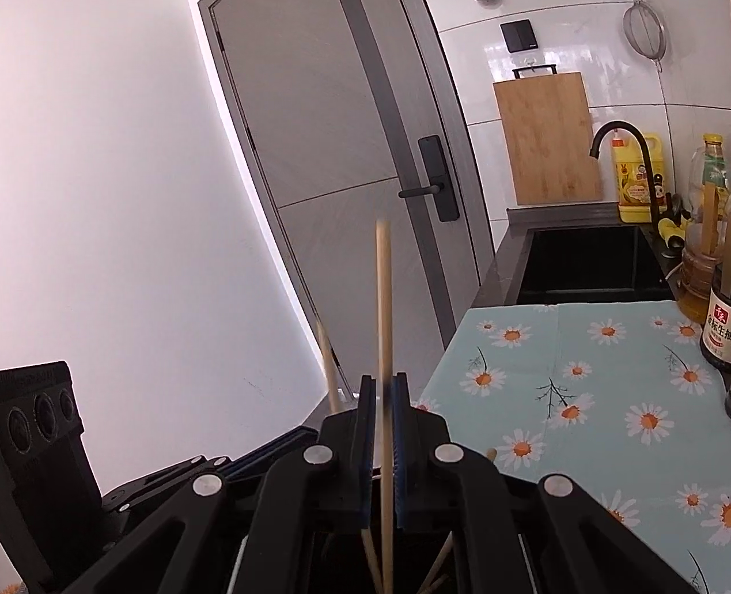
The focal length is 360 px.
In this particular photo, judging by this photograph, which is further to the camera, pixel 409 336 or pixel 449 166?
pixel 409 336

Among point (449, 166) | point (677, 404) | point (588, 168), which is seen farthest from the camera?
point (449, 166)

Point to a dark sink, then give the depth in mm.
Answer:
[586, 268], 838 mm

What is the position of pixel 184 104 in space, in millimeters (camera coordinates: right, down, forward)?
(-762, -798, 1177)

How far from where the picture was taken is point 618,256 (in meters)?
0.773

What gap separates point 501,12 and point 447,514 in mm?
1076

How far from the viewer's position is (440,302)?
4.278 feet

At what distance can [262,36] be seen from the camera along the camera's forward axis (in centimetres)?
106.3

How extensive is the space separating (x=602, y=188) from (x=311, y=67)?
1028 mm

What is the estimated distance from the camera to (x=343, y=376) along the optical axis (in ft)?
5.979

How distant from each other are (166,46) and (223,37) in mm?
257

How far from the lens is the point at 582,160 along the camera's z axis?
77.2cm

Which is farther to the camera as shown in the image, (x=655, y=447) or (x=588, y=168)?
(x=588, y=168)

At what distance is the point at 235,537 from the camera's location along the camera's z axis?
0.064m

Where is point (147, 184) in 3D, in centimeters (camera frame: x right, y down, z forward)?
(-81.8, -41.9, 109.7)

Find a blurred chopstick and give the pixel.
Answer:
[384, 291]

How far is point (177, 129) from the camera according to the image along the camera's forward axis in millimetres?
1169

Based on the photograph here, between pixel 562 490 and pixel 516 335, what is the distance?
19.48 inches

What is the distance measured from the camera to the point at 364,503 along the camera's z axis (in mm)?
69

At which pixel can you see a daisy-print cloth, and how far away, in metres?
[603,377], 0.367 metres
